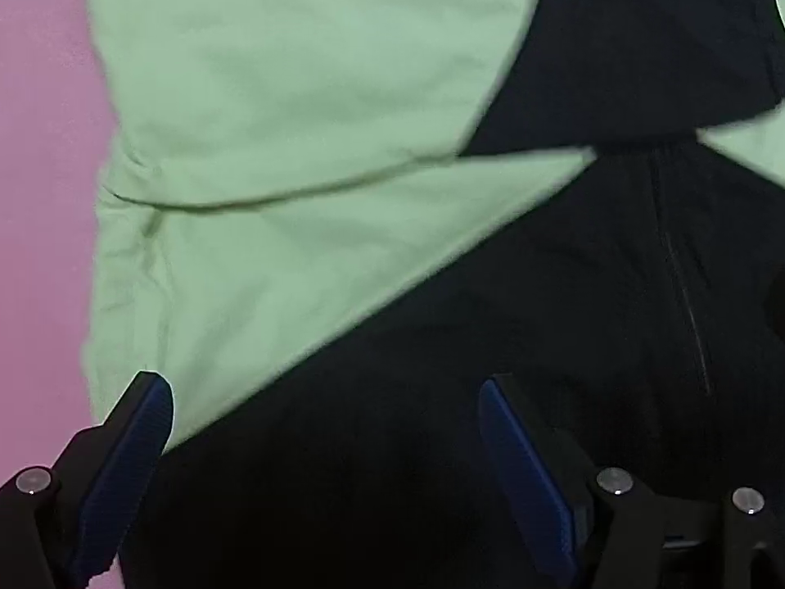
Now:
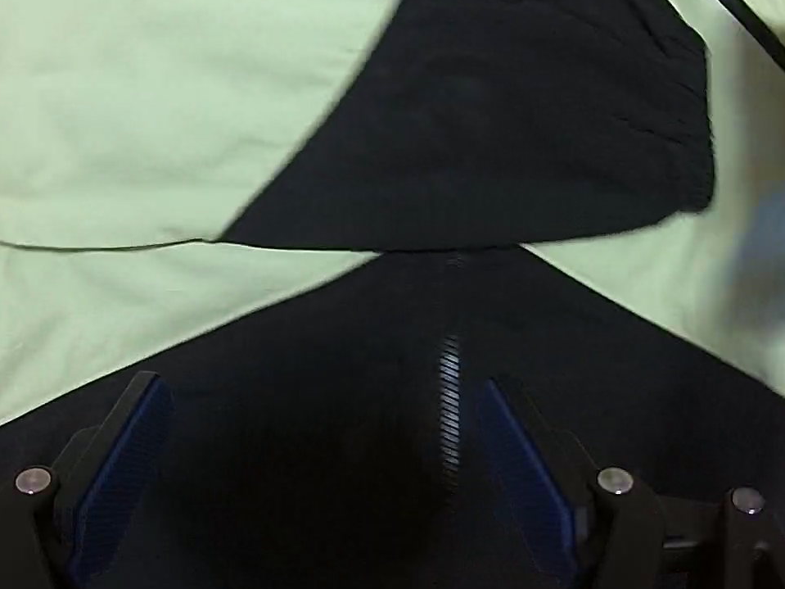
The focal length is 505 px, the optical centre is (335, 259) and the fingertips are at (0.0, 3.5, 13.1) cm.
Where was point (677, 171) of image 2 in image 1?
[775, 66]
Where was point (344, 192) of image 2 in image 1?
[555, 99]
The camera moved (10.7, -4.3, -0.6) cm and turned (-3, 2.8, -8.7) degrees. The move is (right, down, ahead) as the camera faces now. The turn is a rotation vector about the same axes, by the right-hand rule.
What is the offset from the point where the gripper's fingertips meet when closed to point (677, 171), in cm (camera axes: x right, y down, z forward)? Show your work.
Same point in image 1: (775, 66)
Lens distortion: too large to triangulate
Depth ≈ 23.6 cm
Right of the camera ≈ 19.5 cm
Down from the camera ≈ -5.0 cm
From the fingertips = (right, down, depth) - fingertips = (19.5, -5.0, 23.6) - (0.0, 3.5, 13.1) = (19.5, -8.5, 10.5) cm
Between the fingers? no
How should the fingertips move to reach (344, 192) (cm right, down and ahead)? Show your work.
Same point in image 1: (555, 99)
Lens distortion: too large to triangulate
Depth ≈ 23.5 cm
Right of the camera = (x - centre x) × depth / focal length = (344 - 335) × 23.5 / 505 = 0.4 cm
Down from the camera = (y - centre y) × depth / focal length = (192 - 259) × 23.5 / 505 = -3.1 cm
From the fingertips = (right, down, depth) - fingertips = (0.4, -3.1, 23.5) - (0.0, 3.5, 13.1) = (0.4, -6.6, 10.4) cm
Between the fingers? no
